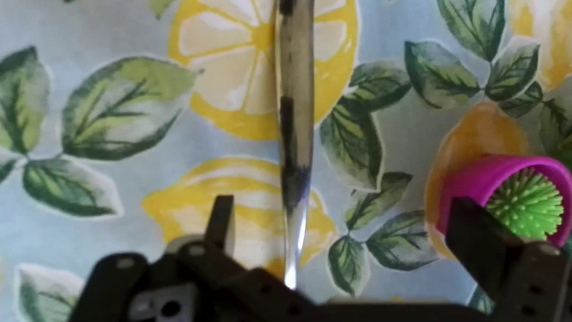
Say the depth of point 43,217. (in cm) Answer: 14.8 centimeters.
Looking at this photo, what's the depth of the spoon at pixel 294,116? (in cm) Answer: I'd estimate 16.5 centimeters.
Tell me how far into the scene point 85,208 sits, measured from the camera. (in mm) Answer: It's 153 millimeters away.
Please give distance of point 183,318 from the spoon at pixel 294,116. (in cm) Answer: 8.8 centimeters or so.
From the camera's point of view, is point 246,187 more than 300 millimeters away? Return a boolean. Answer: False
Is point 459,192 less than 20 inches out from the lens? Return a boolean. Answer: True
